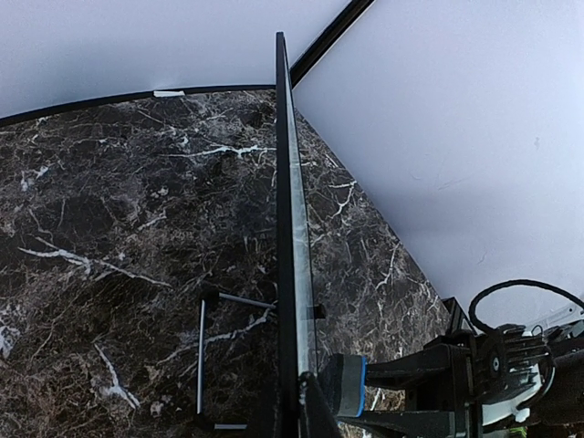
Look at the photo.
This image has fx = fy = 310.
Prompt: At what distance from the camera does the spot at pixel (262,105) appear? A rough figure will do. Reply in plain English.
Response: The spot at pixel (262,105) appears at a camera distance of 64 cm.

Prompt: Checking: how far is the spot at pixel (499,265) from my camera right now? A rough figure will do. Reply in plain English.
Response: The spot at pixel (499,265) lies at roughly 64 cm from the camera.

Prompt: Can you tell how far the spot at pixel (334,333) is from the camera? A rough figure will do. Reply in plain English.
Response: The spot at pixel (334,333) sits 43 cm from the camera.

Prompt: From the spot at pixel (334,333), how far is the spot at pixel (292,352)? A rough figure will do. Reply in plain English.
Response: The actual distance between the spot at pixel (334,333) and the spot at pixel (292,352) is close to 37 cm.

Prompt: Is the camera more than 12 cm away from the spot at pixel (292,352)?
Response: No.

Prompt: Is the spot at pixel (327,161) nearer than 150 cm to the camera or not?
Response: Yes.

